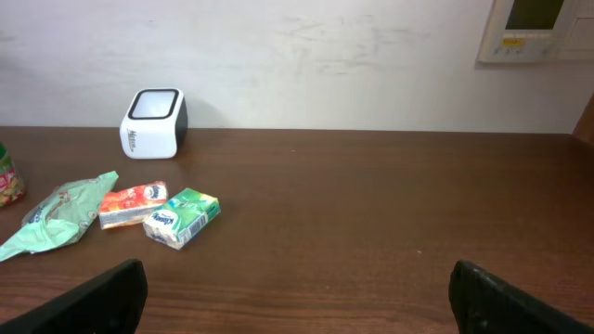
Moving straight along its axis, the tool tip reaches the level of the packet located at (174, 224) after 197mm.
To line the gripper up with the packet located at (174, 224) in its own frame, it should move 132mm to the left and 121mm down.
